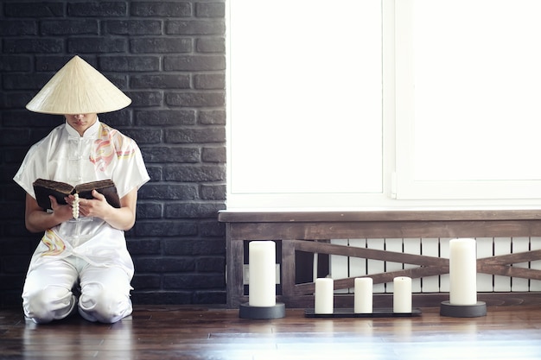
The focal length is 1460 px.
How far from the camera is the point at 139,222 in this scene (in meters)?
6.93

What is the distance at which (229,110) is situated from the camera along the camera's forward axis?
7.07 m

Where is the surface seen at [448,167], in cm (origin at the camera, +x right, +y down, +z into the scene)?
(87, -6, 713)

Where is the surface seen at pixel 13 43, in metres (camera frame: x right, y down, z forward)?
(-1.20, -0.64, 6.85)

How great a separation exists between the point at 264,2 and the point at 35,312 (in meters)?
1.99

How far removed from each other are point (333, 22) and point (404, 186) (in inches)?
34.1

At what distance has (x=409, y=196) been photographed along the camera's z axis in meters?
7.05

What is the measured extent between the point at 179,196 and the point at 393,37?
4.21 ft

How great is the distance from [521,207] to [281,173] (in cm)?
117

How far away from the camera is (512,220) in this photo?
671cm

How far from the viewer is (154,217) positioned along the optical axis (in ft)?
22.7

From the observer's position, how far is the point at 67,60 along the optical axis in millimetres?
6858

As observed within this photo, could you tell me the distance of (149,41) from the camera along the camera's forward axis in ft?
22.5

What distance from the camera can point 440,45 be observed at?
7.06m

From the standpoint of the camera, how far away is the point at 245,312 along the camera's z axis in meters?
6.25

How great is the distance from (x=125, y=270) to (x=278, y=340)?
116 cm

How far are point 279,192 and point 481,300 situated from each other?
43.8 inches

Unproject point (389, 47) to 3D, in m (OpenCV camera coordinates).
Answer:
(0.57, -0.64, 7.05)
